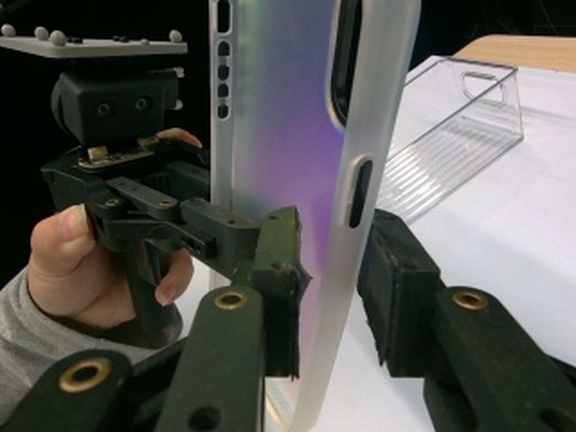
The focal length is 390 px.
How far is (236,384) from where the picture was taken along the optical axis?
53 mm

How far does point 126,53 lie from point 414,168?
12.51 inches

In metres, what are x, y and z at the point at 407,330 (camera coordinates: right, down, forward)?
(0.024, 0.023, 0.077)

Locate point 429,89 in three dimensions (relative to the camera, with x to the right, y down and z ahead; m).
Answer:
(0.180, -0.162, 0.493)

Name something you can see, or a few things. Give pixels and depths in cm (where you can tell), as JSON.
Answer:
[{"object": "case", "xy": [294, 135], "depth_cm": 10.7}, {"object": "clear box", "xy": [456, 143]}]

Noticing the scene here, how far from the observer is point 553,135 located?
35.1cm

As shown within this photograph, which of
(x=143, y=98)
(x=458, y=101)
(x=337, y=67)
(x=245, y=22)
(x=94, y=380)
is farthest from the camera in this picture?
(x=458, y=101)

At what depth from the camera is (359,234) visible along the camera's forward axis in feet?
0.267

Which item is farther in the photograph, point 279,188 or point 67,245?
point 67,245

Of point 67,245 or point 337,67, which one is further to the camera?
point 67,245

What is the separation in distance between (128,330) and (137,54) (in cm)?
17.2

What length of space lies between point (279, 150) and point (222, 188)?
1.63 inches

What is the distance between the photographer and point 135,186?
0.171 metres

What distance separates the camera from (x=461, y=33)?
137.1 centimetres

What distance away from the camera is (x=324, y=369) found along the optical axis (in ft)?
0.370

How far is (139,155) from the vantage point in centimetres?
19.3

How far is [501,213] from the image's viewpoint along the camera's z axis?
31.8 cm

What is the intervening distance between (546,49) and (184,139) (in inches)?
19.76
